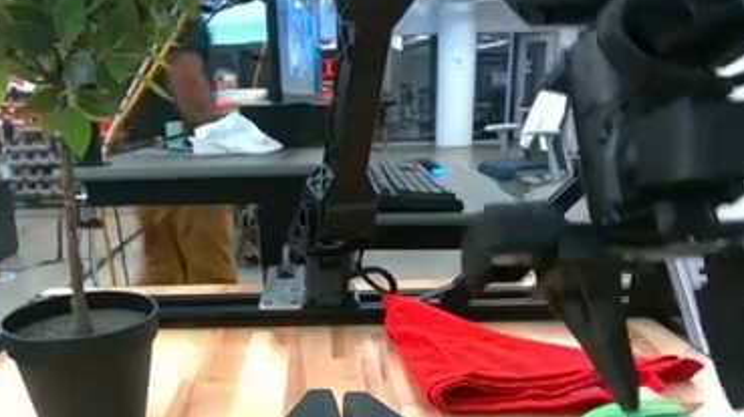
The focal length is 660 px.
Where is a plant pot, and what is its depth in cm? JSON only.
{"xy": [83, 371], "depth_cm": 48.5}
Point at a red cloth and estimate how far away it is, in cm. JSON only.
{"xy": [486, 371], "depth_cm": 58.2}
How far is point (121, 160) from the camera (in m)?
1.207
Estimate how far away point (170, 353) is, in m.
0.693
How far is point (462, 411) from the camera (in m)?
0.544
